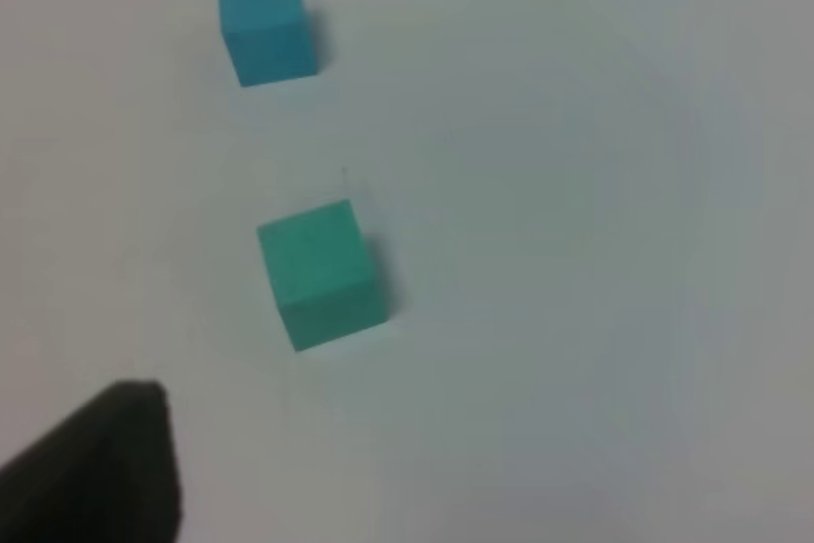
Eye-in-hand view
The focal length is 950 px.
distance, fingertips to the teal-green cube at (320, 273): 0.235 metres
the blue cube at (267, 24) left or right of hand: left
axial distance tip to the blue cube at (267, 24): 0.330 metres
